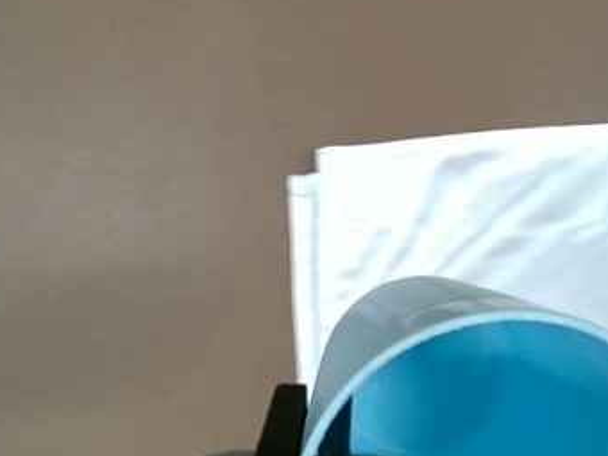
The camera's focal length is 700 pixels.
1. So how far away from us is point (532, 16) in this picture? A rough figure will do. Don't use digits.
fifteen inches
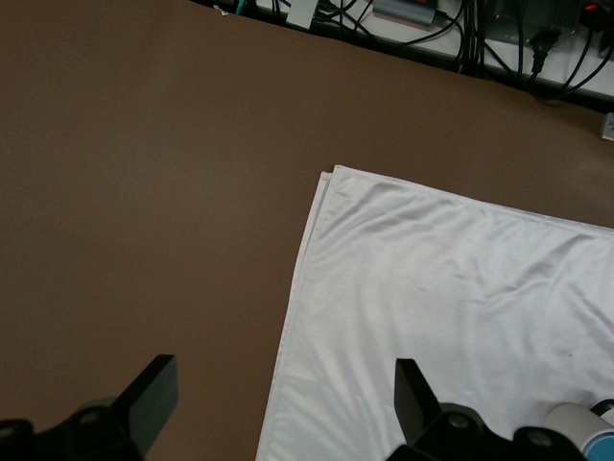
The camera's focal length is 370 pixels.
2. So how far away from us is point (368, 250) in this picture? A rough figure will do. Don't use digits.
twenty-three inches
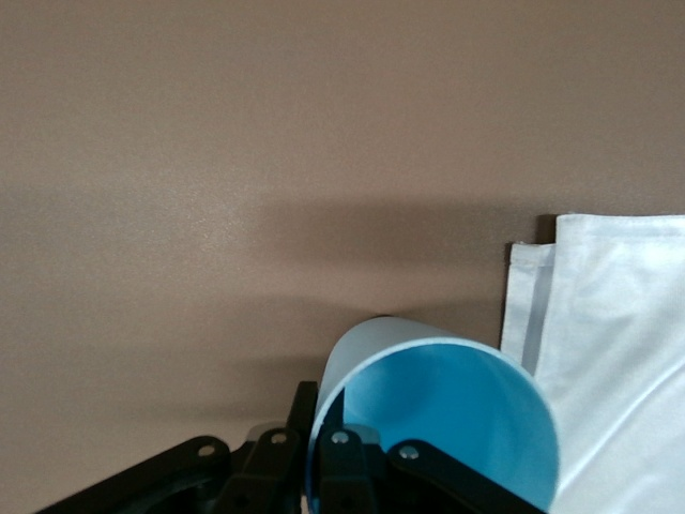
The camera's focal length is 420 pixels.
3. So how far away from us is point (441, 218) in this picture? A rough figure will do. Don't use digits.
eight inches
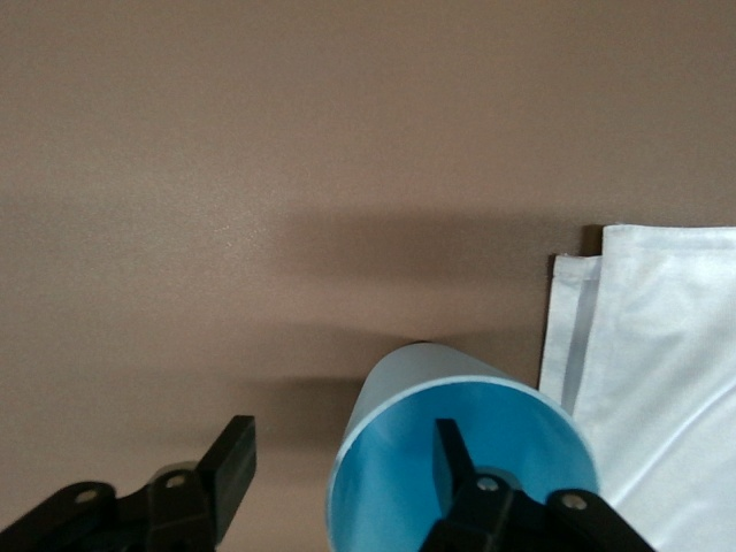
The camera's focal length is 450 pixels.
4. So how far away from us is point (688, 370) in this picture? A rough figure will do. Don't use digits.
eight inches
